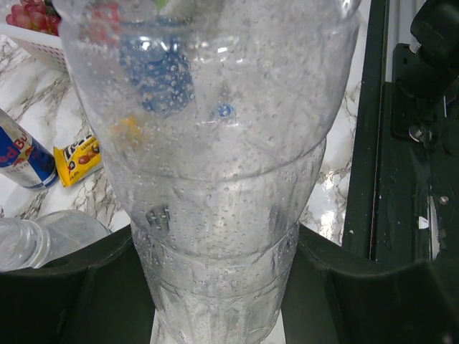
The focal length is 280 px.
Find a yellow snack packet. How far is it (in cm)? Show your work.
Pixel: (79, 159)
Endpoints: (73, 143), (85, 176)
Apparent size = √((85 - 73)² + (176 - 143)²) = 35 px
True size ≈ 4.5 cm
Distance = focal length × true size / apparent size = 280 × 4.5 / 35 = 36.0 cm
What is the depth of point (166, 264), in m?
0.072
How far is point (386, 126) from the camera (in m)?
0.404
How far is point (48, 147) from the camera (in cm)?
39.9
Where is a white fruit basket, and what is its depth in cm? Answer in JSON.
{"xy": [44, 43], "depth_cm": 35.0}
